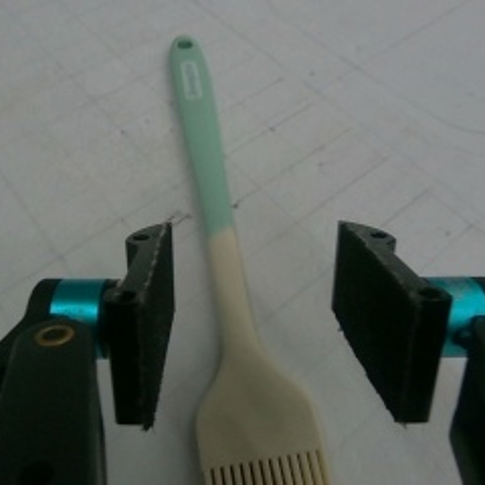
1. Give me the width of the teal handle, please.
14 millimetres
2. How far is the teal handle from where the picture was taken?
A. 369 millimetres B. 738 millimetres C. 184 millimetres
C
